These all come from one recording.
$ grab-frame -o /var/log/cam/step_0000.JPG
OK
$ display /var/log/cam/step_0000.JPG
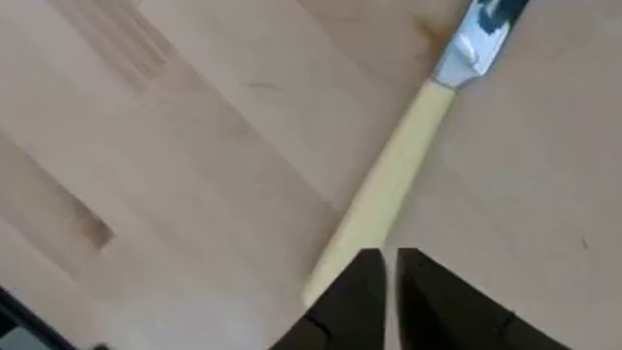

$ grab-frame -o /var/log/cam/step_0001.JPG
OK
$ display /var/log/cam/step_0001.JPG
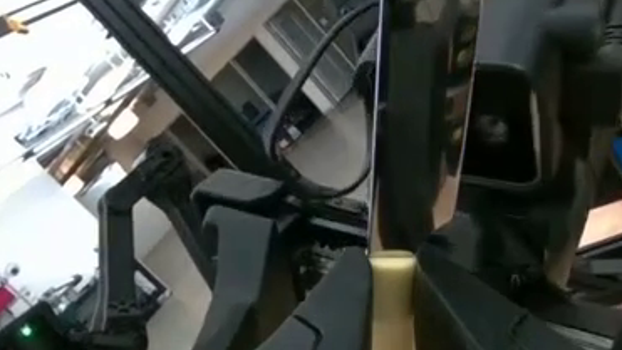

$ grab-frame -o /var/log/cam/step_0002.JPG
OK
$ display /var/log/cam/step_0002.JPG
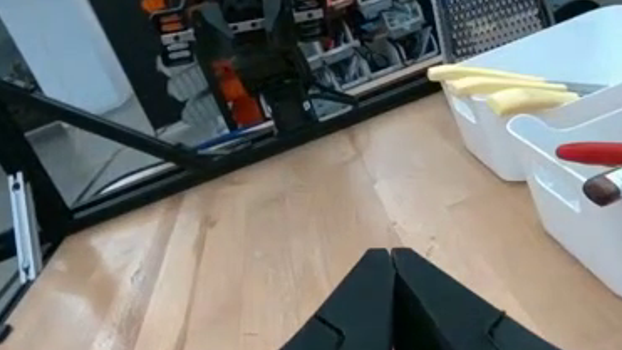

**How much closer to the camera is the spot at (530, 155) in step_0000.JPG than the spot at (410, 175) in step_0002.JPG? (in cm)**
36.1

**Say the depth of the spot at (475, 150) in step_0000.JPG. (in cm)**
18.8

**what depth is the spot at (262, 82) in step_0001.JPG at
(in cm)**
510.2

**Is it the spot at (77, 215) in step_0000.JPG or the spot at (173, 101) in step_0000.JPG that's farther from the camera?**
spot at (77, 215) in step_0000.JPG

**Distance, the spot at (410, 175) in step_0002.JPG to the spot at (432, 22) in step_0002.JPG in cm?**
191.7

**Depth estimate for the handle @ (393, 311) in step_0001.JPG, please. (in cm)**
9.4

